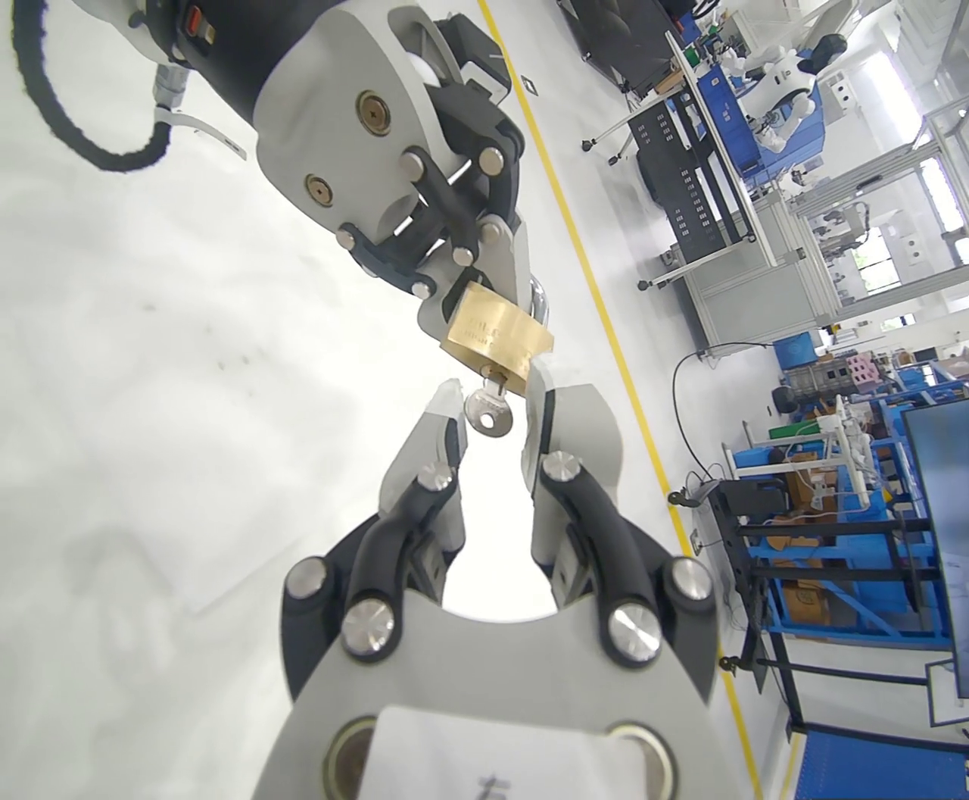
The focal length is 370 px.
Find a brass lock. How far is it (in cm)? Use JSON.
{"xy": [493, 337], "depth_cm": 14.2}
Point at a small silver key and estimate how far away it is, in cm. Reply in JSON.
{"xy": [486, 407], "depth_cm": 12.6}
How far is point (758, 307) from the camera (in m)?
2.597
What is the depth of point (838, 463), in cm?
218.6
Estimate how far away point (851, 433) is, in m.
2.176
